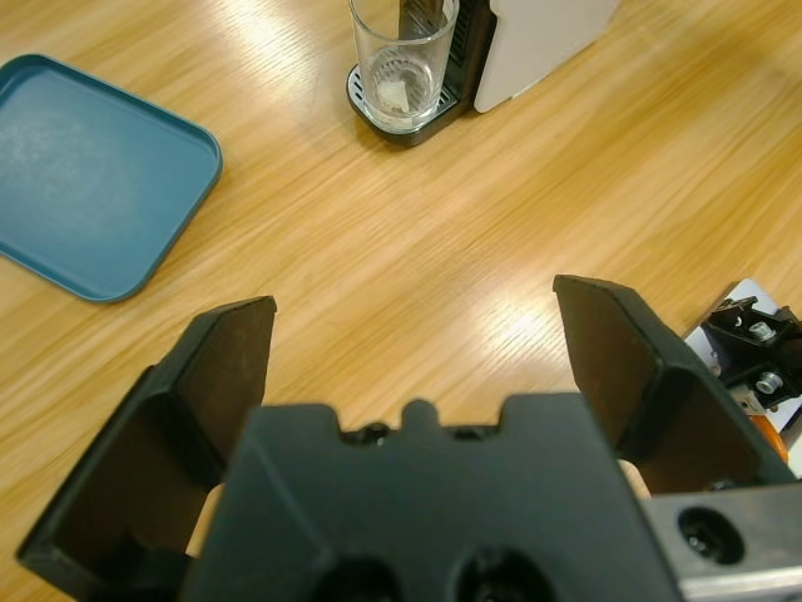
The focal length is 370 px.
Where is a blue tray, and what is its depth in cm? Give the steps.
Pixel: (87, 176)
Edges: (38, 273), (124, 92)
Apparent size = √((124 − 38)² + (273 − 92)²) = 200 px
True size ≈ 17.4 cm
Distance from the camera = focal length × true size / apparent size = 370 × 17.4 / 200 = 32.2 cm
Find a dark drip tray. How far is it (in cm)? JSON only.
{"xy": [407, 136], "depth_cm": 32.1}
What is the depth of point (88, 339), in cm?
28.8
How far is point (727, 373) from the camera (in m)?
0.31
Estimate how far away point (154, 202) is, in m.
0.31
